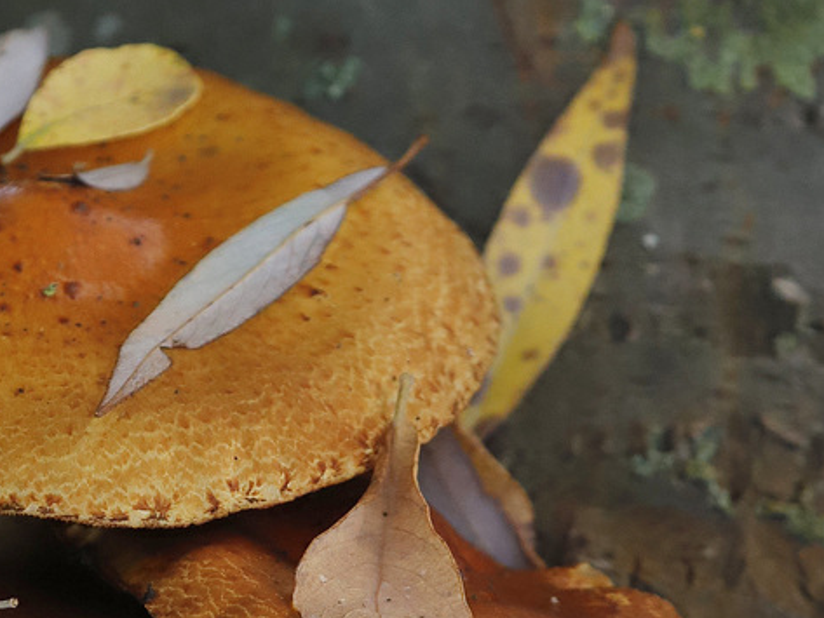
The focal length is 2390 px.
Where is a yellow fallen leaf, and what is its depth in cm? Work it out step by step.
Pixel: (554, 230)
Endpoints: (483, 429), (626, 26)
Apparent size = √((626 − 483)² + (429 − 26)²) = 428 px
Actual size ≈ 5.6 cm
Depth = focal length × actual size ÷ apparent size = 2390 × 5.6 ÷ 428 = 31.3 cm
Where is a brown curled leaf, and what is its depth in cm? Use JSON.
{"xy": [387, 564], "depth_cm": 25.1}
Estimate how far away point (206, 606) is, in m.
0.253
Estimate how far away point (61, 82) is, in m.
0.293
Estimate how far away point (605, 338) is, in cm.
31.3
